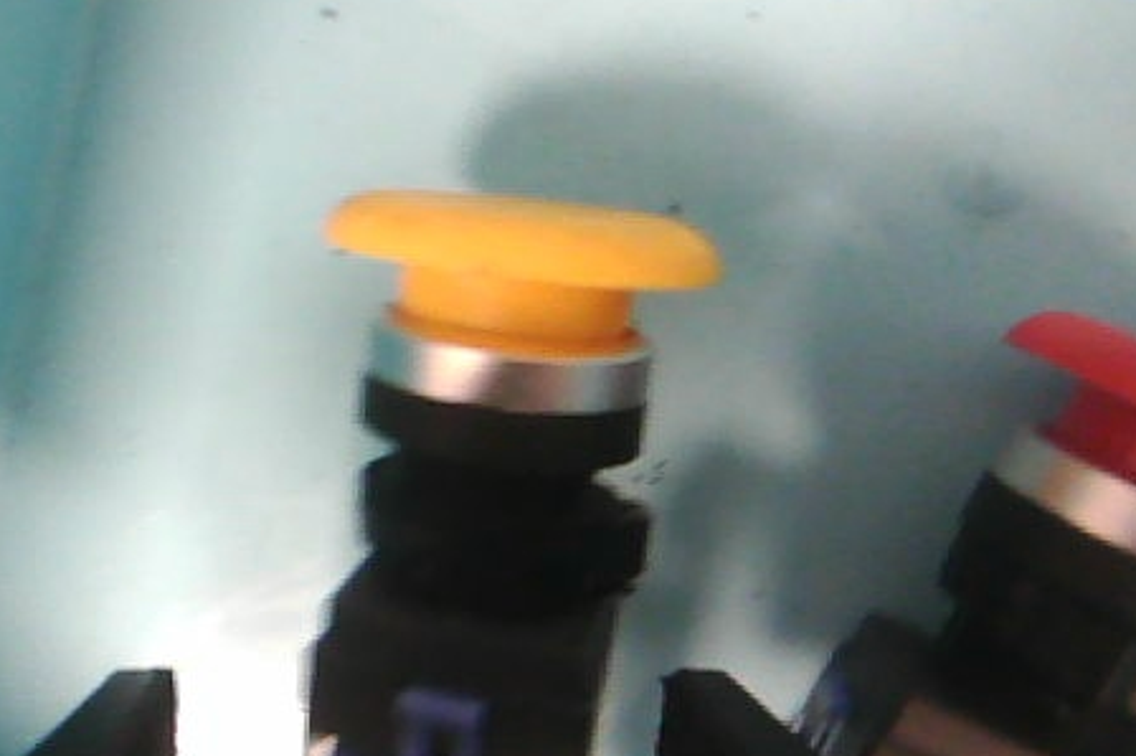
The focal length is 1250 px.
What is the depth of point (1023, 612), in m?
0.13
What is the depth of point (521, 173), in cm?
16.7
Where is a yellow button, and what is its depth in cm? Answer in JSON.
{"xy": [503, 272], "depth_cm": 12.3}
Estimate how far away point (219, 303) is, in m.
0.17
